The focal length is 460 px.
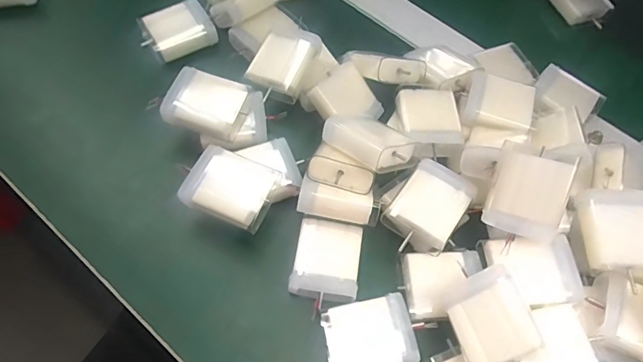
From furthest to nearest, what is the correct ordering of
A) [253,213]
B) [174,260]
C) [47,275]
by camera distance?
1. [47,275]
2. [174,260]
3. [253,213]

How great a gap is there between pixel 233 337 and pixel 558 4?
1.329 feet

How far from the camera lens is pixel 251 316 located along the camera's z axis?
0.951 ft

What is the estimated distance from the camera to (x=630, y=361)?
266 mm

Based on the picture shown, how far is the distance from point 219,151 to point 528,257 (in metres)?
0.197

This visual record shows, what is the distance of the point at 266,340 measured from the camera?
0.932 feet

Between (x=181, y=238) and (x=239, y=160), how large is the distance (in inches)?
2.86

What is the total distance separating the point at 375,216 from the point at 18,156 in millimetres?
259

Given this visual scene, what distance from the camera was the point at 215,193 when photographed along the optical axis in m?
0.281

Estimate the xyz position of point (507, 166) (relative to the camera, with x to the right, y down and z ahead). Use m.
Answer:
(0.108, -0.009, 0.264)

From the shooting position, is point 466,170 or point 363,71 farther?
point 363,71

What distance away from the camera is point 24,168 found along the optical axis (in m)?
0.324

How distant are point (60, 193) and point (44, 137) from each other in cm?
6.0

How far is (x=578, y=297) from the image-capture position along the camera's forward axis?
260 mm

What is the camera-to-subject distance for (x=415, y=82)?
33.8 centimetres

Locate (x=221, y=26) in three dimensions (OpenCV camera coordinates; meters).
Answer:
(-0.082, -0.126, 0.373)

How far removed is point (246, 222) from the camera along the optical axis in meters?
0.274

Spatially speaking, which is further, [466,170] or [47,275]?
[47,275]

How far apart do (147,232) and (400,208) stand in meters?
0.171

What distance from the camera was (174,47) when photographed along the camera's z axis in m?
0.351

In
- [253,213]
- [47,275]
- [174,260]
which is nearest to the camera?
[253,213]

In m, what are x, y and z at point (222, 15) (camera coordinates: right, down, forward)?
(-0.080, -0.133, 0.368)

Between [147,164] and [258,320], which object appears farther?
[147,164]
